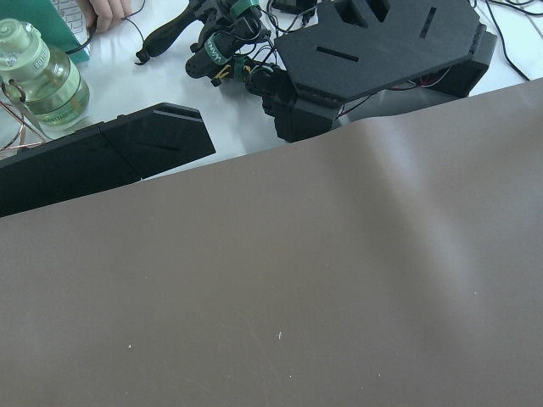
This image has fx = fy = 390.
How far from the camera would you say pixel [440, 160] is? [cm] The camera is 43.1 cm from pixel [440, 160].
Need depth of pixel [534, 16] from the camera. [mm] Looks like 628 mm.
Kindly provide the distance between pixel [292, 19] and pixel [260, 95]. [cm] Around 21.0 cm, point to point.
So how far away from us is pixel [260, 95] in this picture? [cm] 53.4 cm from the camera.
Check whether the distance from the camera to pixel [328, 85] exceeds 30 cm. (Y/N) Y.
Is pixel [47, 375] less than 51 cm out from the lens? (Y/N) Y.
